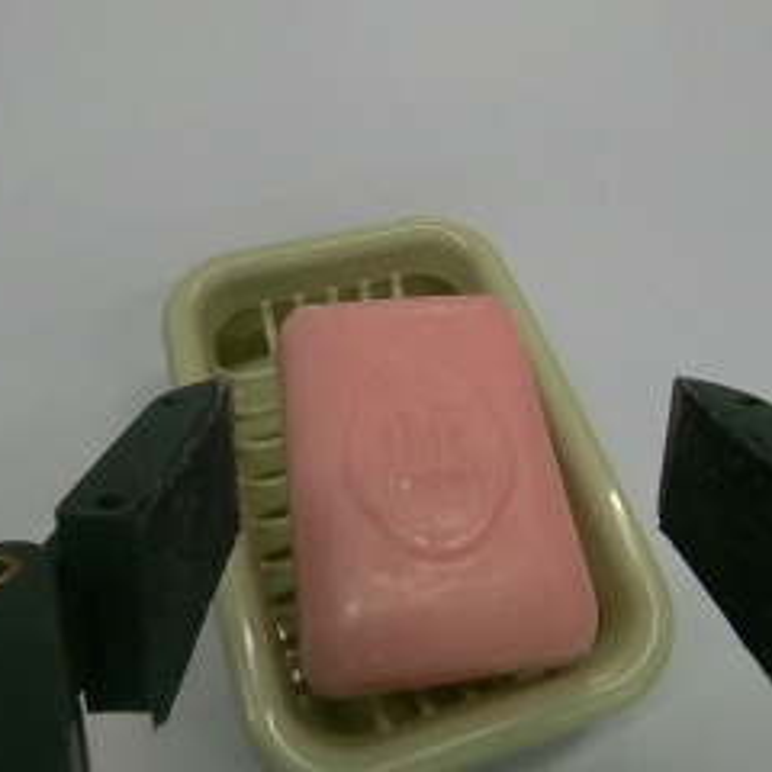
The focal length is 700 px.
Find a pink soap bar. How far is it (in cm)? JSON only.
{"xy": [445, 590], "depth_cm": 11.9}
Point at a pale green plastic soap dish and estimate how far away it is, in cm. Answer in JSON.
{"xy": [445, 728], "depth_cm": 12.2}
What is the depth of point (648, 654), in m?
0.129
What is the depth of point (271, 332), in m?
0.177
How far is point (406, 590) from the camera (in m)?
0.119
